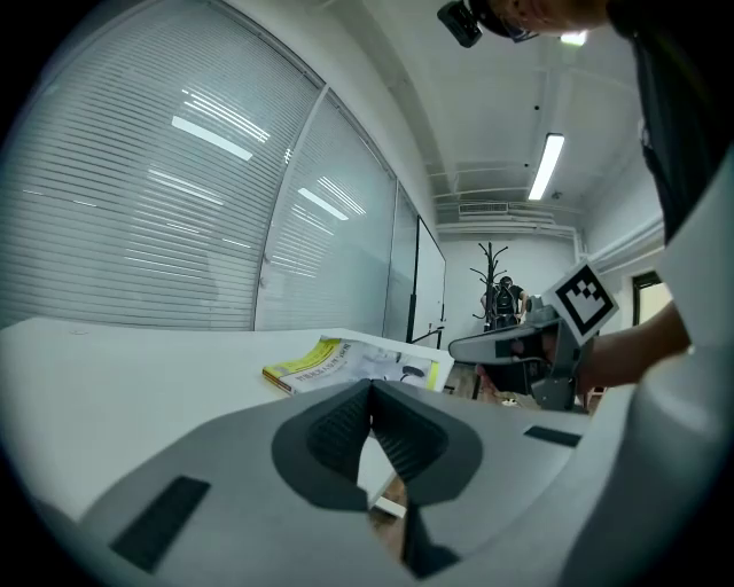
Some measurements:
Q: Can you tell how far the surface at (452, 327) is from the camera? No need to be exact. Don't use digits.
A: Three hundred three centimetres.
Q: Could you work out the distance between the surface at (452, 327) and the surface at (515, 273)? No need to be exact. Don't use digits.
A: One hundred fifty-four centimetres.
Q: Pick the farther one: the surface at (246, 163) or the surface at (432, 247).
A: The surface at (432, 247).
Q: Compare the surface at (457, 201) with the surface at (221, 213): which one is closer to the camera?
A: The surface at (221, 213).
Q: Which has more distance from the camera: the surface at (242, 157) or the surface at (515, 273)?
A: The surface at (515, 273).
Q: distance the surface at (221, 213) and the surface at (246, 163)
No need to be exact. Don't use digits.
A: Twenty-two centimetres.
